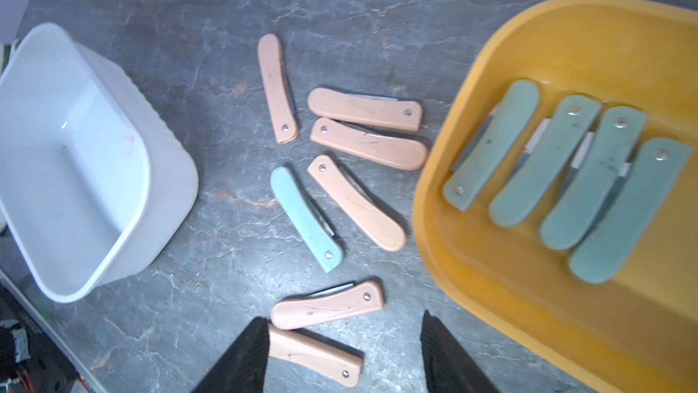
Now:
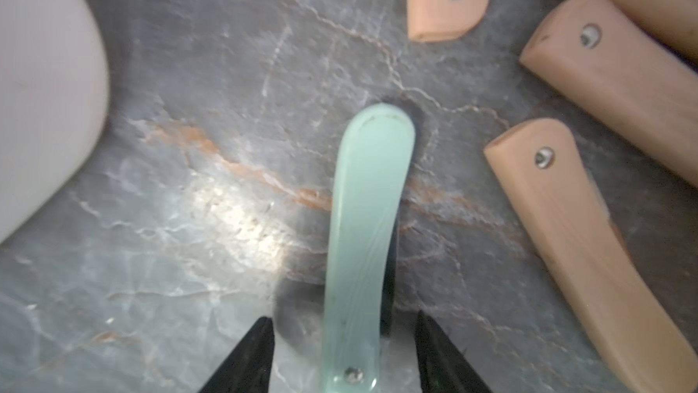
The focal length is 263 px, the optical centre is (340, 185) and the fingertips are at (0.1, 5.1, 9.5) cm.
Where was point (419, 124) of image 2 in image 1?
[292, 168]
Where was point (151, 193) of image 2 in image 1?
[211, 216]
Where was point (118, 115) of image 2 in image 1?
[201, 192]
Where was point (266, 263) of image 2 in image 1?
[250, 234]
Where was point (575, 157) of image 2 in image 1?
[331, 164]
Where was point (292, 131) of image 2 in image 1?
[252, 182]
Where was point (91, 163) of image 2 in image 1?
[192, 210]
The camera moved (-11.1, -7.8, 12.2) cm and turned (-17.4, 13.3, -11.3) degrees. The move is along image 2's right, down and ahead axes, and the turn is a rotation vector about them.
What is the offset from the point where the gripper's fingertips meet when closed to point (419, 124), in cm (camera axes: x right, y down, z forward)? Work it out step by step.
Same point in image 1: (292, 168)
Lens distortion: small
Without the rotation = (292, 168) rotated by (17.4, -13.3, 11.3) degrees = (232, 61)
Parallax in x = 232 - 419 = -187 px
Pixels from centre = 232 - 340 = -108 px
Depth = (focal length × move right - pixels from centre × move ahead) / parallax = (263 × (-11.1) - (-108) × 12.2) / (-187) = (-2919.3 - (-1317.6)) / (-187) = -1601.7 / (-187) = 8.6 cm
Right of the camera ≈ 2.6 cm
Down from the camera ≈ -1.8 cm
From the fingertips = (right, down, depth) - fingertips = (2.6, -1.8, 8.6) - (0.1, 5.1, 9.5) = (2.5, -6.9, -0.9) cm
Between the fingers? no
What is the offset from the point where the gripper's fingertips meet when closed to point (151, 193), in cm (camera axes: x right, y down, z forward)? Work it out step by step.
Same point in image 1: (211, 216)
Lens distortion: small
Without the rotation = (211, 216) rotated by (17.4, -13.3, 11.3) degrees = (123, 96)
Parallax in y = 96 - 193 = -97 px
Pixels from centre = 96 - 185 = -89 px
Depth = (focal length × move down - pixels from centre × move ahead) / parallax = (263 × (-7.8) - (-89) × 12.2) / (-97) = (-2051.4 - (-1085.8)) / (-97) = -965.6 / (-97) = 10.0 cm
Right of the camera = (x - centre x) × depth / focal length = (151 - 340) × 10.0 / 263 = -7.2 cm
Down from the camera = (y - centre y) × depth / focal length = (193 - 185) × 10.0 / 263 = 0.3 cm
From the fingertips = (right, down, depth) - fingertips = (-7.2, 0.3, 10.0) - (0.1, 5.1, 9.5) = (-7.3, -4.8, 0.5) cm
Between the fingers? no
